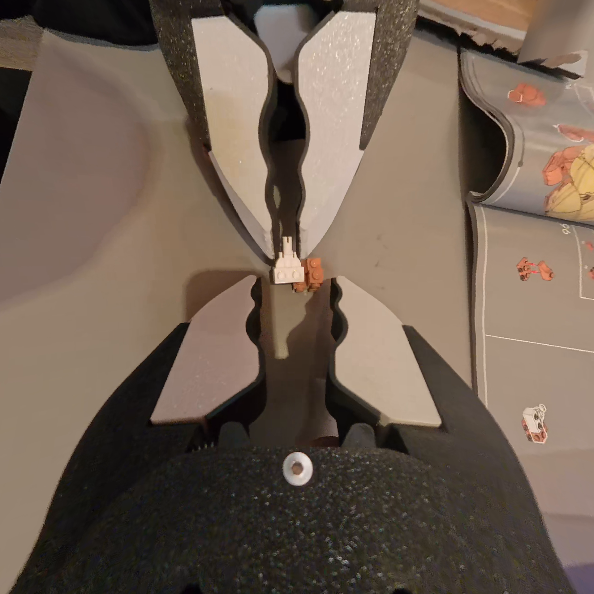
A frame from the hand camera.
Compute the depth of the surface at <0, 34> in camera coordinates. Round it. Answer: 0.96 m
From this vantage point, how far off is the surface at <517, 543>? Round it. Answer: 0.04 m
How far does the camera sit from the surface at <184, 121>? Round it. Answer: 0.17 m
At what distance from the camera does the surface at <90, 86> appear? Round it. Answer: 0.17 m
